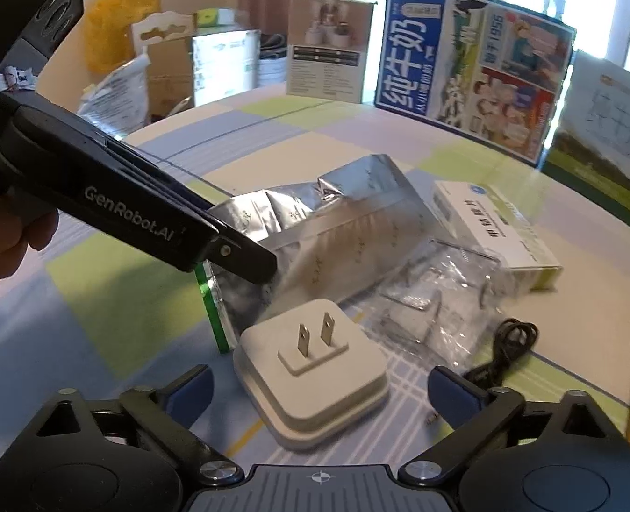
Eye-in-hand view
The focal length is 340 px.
The white plug adapter at pixel (317, 369) sits 14.8 cm from the camera.
The estimated distance from the point at (433, 315) to the white plug adapter at pixel (317, 369) is 8.3 cm.
Seen from the camera, of the point at (163, 429) and the point at (433, 315) the further one is the point at (433, 315).
